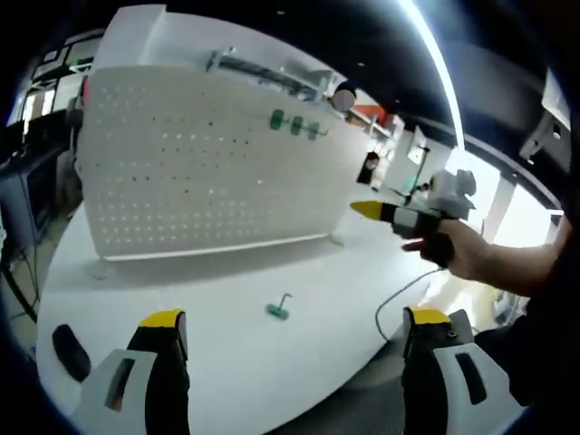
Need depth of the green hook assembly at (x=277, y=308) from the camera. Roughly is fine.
Approximately 34 centimetres.
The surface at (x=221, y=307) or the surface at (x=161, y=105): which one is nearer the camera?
Looks like the surface at (x=161, y=105).
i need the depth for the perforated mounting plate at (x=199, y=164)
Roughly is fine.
Roughly 31 centimetres from the viewpoint.
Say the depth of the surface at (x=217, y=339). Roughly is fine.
Somewhere near 24 centimetres.
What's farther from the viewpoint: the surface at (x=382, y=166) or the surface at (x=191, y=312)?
That's the surface at (x=382, y=166).
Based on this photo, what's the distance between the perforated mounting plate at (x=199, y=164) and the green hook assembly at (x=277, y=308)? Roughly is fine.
30 centimetres
